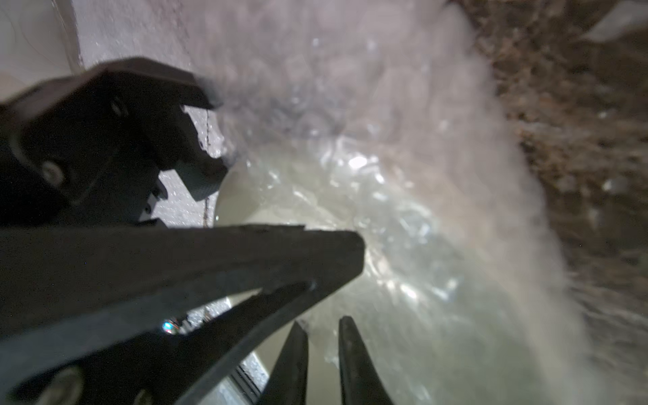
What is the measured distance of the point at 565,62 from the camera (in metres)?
0.070

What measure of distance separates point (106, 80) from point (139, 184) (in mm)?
38

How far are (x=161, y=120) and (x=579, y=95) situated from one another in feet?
0.500

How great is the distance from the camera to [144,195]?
10.1 centimetres

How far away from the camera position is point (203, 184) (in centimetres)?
12.5

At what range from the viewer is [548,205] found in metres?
0.081

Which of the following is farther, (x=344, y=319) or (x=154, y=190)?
(x=154, y=190)

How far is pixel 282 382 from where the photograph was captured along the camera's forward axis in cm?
6.3

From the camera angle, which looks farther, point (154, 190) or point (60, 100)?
point (154, 190)

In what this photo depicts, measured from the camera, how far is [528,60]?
2.92 inches

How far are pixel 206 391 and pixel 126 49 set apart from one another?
0.311m

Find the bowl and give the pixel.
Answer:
(245, 206)

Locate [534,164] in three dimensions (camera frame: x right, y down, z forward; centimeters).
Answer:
(7.5, -1.2, 8.1)

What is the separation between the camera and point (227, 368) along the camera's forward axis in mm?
61

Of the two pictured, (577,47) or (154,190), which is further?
(154,190)

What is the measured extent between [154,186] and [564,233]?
0.172m

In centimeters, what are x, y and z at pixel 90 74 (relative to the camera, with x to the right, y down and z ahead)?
(-8.2, -4.2, 8.0)

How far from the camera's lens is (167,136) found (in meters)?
0.105
